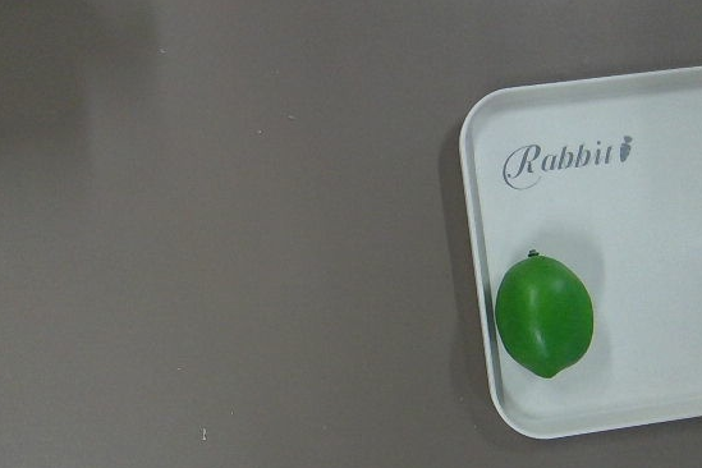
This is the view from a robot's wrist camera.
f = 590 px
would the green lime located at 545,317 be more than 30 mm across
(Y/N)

Y

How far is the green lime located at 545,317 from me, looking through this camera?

about 338 mm

